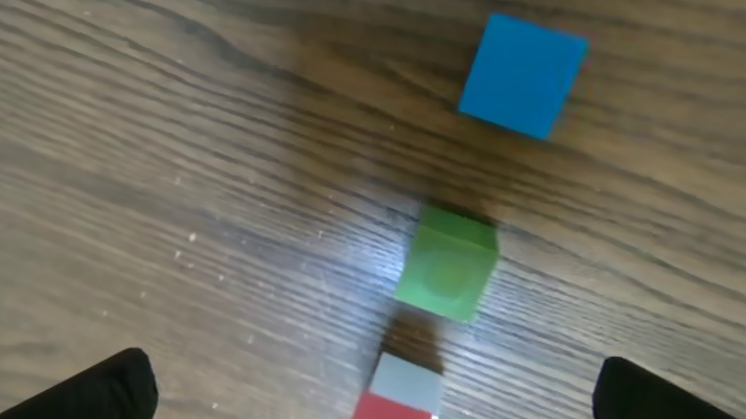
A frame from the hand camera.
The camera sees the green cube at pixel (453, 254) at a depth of 14 centimetres.
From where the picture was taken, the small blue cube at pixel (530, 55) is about 12 centimetres away.
